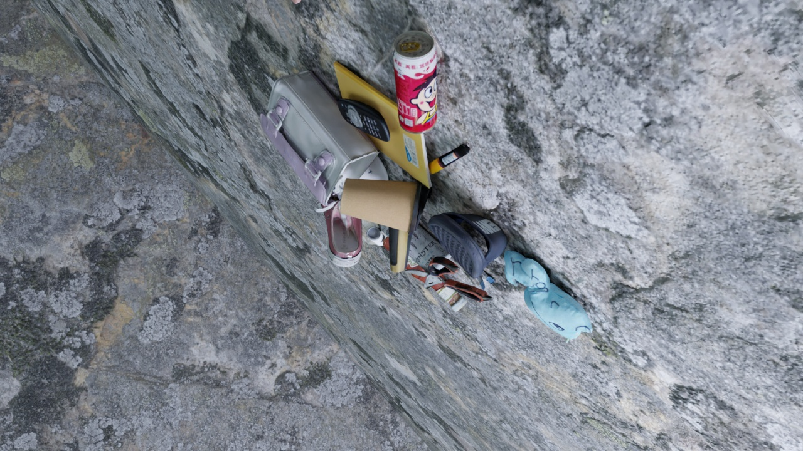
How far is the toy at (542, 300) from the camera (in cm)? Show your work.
Edges: (505, 251), (588, 332)
Real size across the line of sight ≈ 17.8 cm
Apparent size = √((588 − 505)² + (332 − 251)²) = 116 px
Focal length ≈ 580 px
Depth = focal length × real size / apparent size = 580 × 17.8 / 116 = 89.0 cm
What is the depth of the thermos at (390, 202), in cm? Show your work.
Edges: (342, 190), (422, 212)
Real size across the line of sight ≈ 13.6 cm
Apparent size = √((422 − 342)² + (212 − 190)²) = 83 px
Depth = focal length × real size / apparent size = 580 × 13.6 / 83 = 95.0 cm
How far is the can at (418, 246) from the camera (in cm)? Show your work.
Edges: (383, 240), (450, 258)
Real size across the line of sight ≈ 13.2 cm
Apparent size = √((450 − 383)² + (258 − 240)²) = 69 px
Depth = focal length × real size / apparent size = 580 × 13.2 / 69 = 111.0 cm
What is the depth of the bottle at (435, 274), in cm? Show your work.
Edges: (410, 246), (467, 301)
Real size across the line of sight ≈ 16.1 cm
Apparent size = √((467 − 410)² + (301 − 246)²) = 79 px
Depth = focal length × real size / apparent size = 580 × 16.1 / 79 = 118.2 cm
